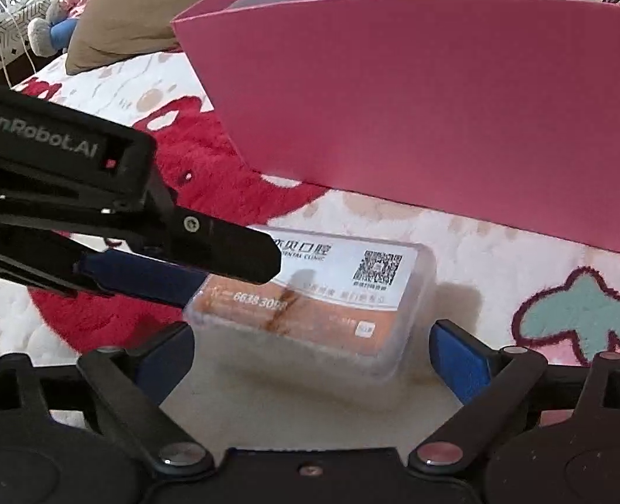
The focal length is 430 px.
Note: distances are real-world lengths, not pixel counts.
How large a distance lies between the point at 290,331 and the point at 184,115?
283 mm

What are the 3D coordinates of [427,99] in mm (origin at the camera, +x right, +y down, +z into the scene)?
(45, -58, 156)

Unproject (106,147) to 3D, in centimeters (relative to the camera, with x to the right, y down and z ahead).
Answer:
(-4.7, -2.4, 9.2)

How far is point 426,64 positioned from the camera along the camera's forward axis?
14.3 centimetres

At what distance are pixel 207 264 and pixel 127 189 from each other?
41 millimetres

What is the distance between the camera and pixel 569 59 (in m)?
0.110

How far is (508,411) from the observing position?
0.069 metres

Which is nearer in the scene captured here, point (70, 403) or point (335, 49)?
point (70, 403)

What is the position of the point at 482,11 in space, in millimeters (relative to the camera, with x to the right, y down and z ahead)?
(54, -75, 114)

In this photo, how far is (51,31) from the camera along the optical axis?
0.944 meters

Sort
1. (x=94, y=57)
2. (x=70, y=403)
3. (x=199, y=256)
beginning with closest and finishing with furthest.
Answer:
1. (x=70, y=403)
2. (x=199, y=256)
3. (x=94, y=57)

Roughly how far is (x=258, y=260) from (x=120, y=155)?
2.27 inches

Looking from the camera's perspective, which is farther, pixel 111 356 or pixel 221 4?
pixel 221 4

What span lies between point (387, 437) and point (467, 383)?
0.143 ft

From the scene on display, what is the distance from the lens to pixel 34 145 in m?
0.081

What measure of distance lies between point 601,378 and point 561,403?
1.0cm

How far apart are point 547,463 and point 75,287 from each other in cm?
17.8

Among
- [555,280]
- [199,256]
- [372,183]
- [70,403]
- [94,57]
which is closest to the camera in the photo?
[70,403]

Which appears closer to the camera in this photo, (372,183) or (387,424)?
(387,424)

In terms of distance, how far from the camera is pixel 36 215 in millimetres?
101

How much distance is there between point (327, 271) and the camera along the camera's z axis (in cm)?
14.0

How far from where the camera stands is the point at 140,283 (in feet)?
0.580

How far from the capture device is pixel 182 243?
0.122 meters
